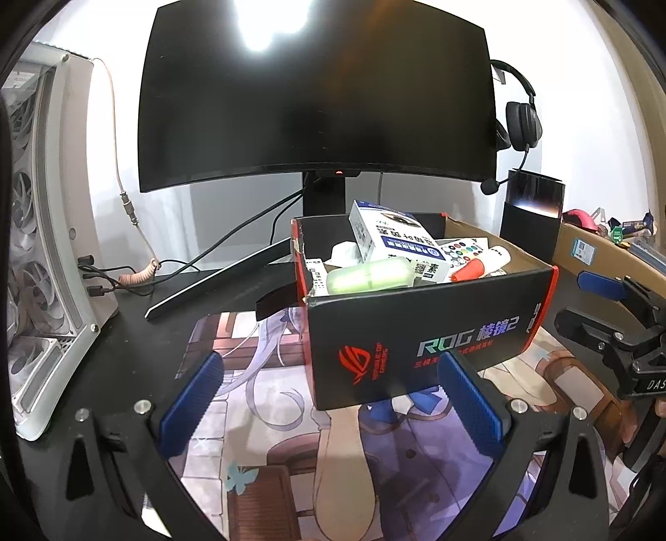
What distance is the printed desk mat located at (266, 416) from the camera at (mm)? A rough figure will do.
179 millimeters
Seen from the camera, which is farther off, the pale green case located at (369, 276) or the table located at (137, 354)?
the table
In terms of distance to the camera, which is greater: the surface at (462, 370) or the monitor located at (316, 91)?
the monitor located at (316, 91)
